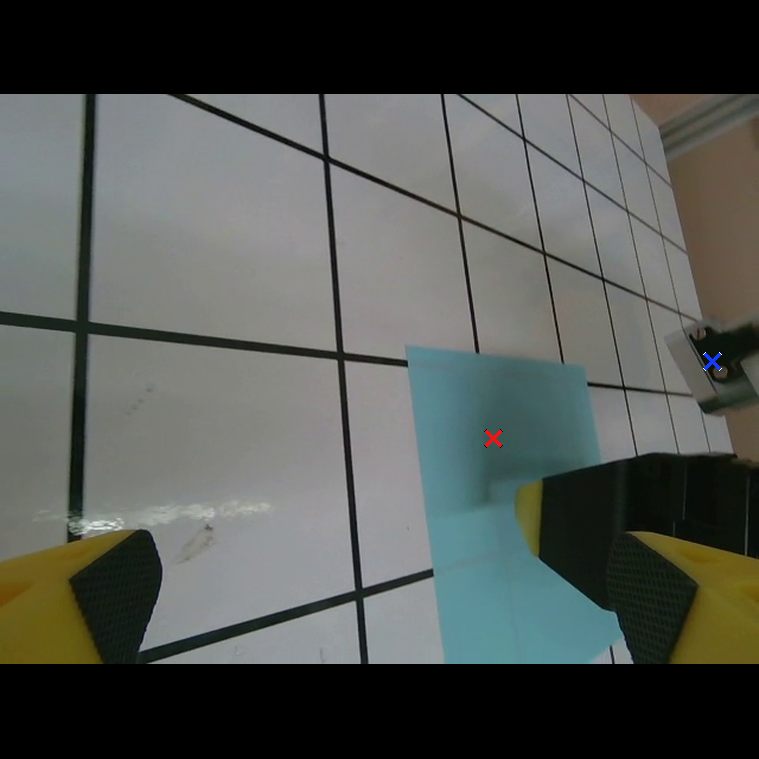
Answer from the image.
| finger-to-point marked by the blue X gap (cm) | 19 |
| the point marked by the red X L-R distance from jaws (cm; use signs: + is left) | -6 |
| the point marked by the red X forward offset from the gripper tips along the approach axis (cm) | 16 |
